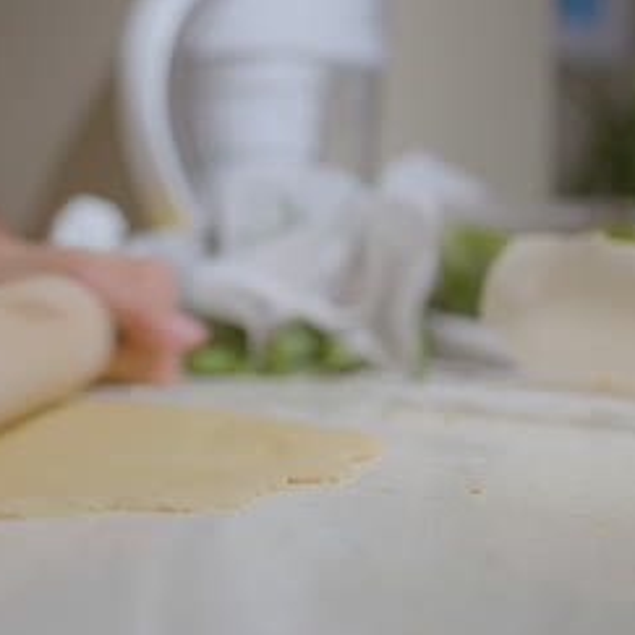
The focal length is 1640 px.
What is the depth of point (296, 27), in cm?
132.8
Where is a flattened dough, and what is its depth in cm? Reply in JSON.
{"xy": [105, 461], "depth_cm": 72.1}
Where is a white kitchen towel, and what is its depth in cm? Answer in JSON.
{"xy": [343, 262], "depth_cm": 105.9}
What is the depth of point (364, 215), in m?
1.065
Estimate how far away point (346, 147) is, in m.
1.412
